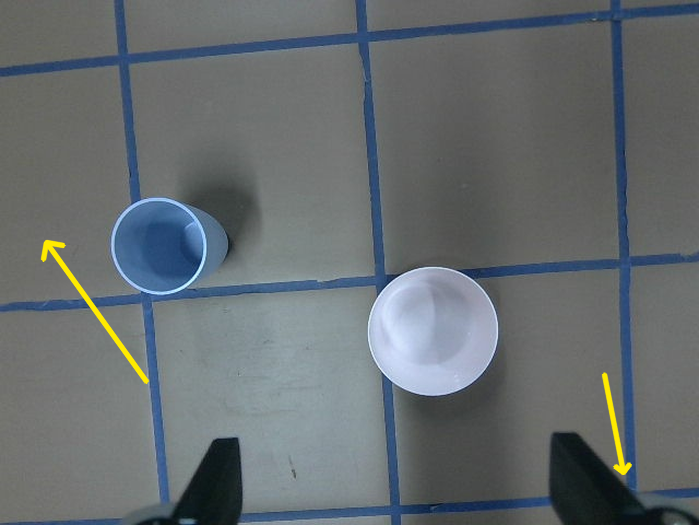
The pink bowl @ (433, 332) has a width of 12.2 centimeters.
